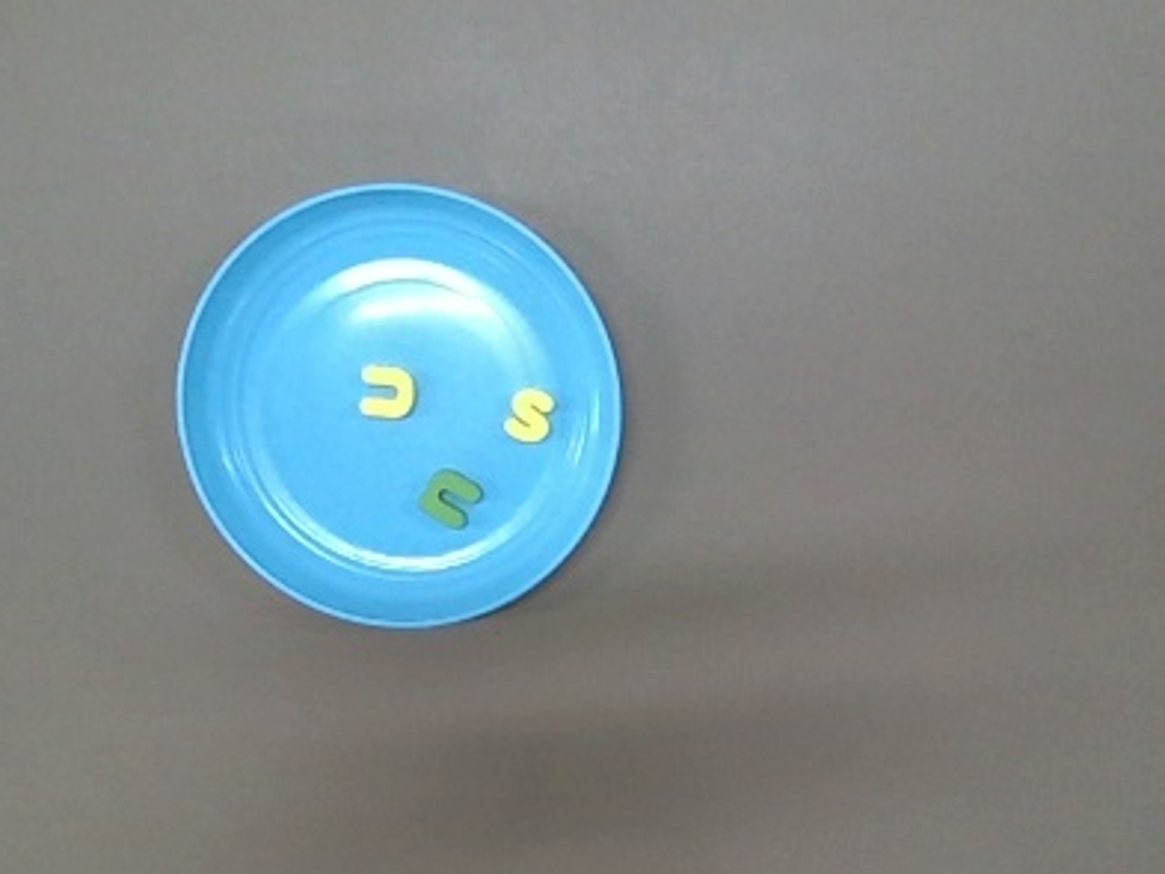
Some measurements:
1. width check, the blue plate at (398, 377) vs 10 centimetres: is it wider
yes
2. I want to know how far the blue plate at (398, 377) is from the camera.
Estimated at 20.6 inches.
